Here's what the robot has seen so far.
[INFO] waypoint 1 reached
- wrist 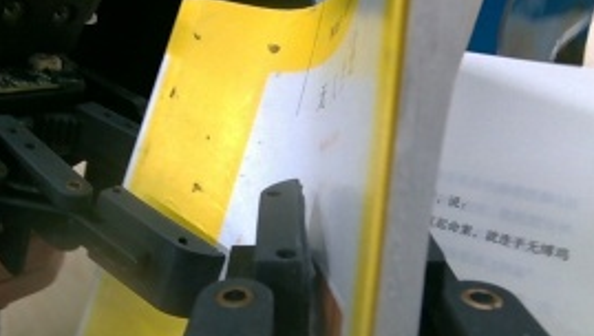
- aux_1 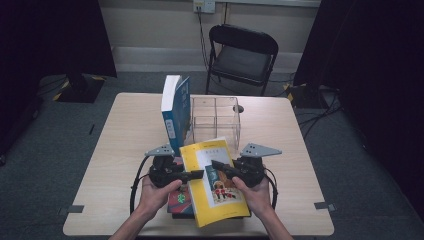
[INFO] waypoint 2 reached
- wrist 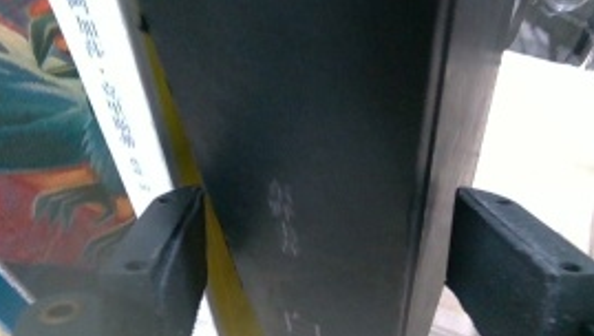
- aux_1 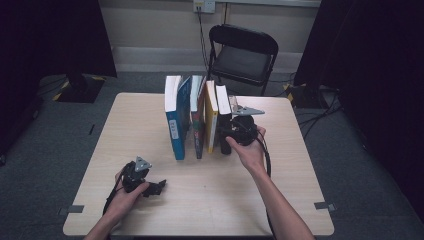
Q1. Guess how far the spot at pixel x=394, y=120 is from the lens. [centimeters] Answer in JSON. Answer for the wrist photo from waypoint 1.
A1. {"answer_cm": 6.3}

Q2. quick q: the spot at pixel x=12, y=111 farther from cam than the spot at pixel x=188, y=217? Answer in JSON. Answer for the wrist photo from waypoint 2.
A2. {"answer": true}

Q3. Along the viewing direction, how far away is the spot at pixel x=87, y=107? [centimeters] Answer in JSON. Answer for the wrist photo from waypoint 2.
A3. {"answer_cm": 14.1}

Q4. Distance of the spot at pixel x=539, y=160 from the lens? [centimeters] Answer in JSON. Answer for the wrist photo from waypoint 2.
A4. {"answer_cm": 30.7}

